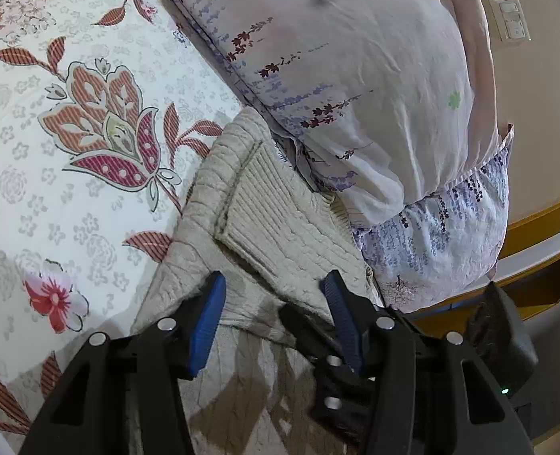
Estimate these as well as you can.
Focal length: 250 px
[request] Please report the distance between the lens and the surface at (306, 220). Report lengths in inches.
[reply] Estimated at 9.2 inches.
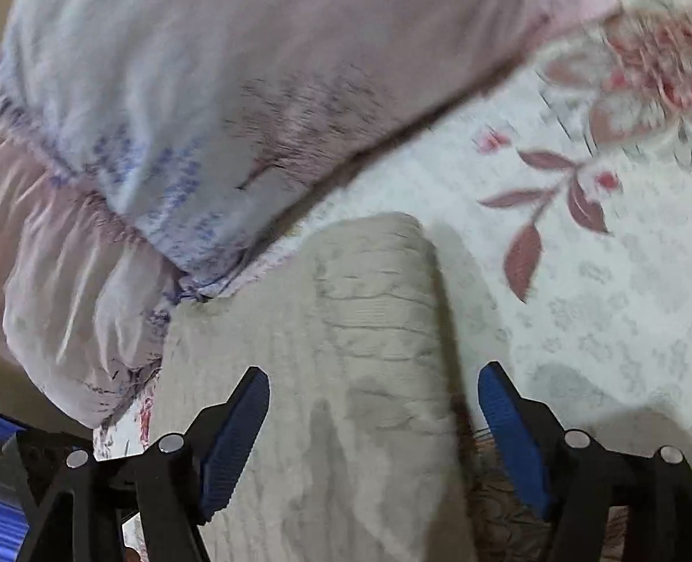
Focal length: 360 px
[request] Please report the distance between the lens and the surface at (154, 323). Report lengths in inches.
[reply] Estimated at 13.4 inches.
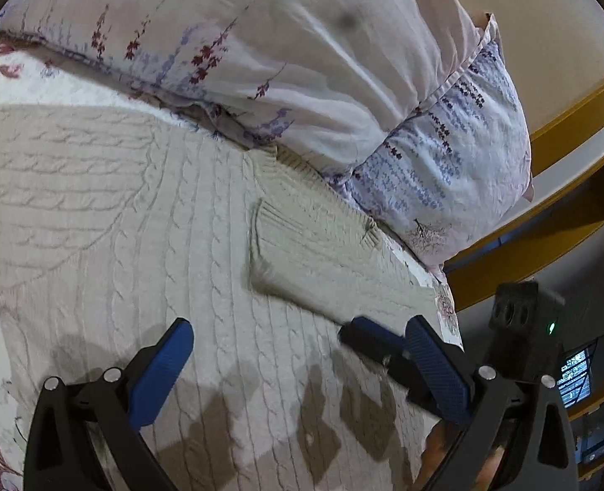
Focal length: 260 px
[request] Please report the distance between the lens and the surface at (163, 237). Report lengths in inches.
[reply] Estimated at 5.2 inches.
